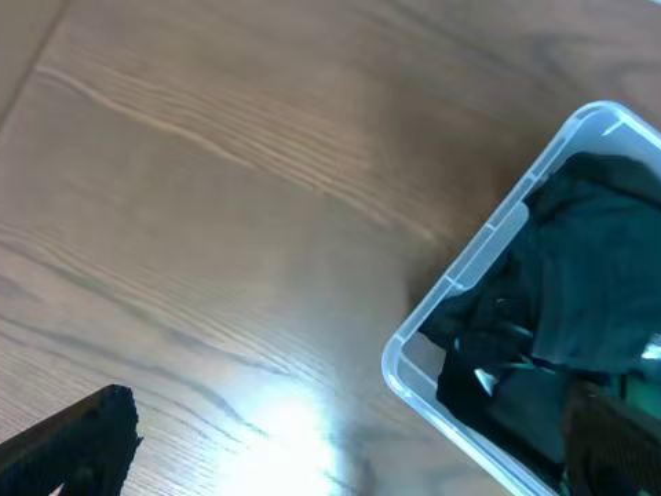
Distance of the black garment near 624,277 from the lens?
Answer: Maybe 316 mm.
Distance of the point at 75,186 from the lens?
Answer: Maybe 498 mm.
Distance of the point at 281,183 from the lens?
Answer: Maybe 485 mm.
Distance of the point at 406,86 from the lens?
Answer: Maybe 491 mm.
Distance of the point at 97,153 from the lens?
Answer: Maybe 502 mm.
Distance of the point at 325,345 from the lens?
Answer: Maybe 461 mm.
